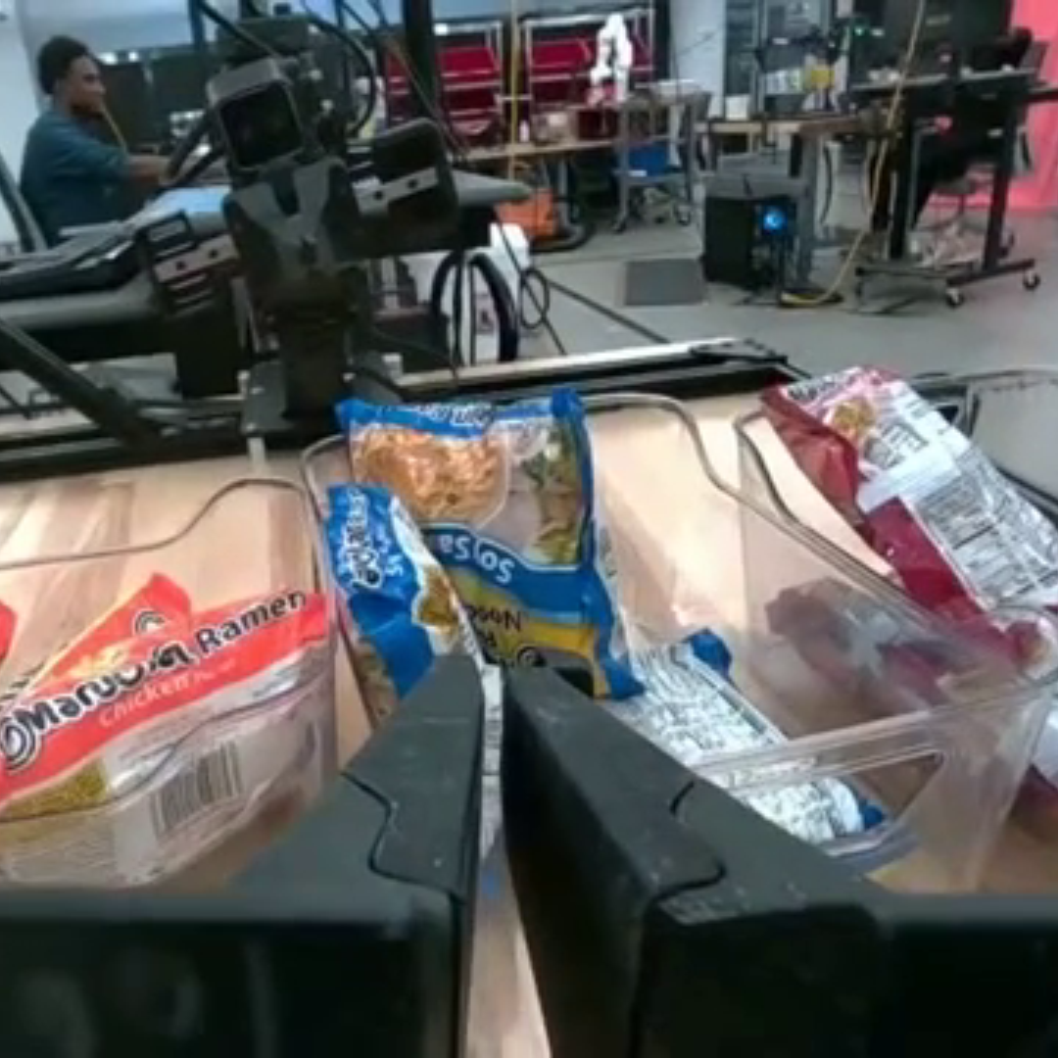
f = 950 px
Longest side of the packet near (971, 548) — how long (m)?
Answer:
The longest visible dimension of the packet near (971, 548) is 0.102 m.
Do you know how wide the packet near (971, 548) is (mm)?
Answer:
Edge to edge, the packet near (971, 548) spans 45 mm.
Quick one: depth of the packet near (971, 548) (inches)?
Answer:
Seen from the camera, the packet near (971, 548) lies at a depth of 11.2 in.
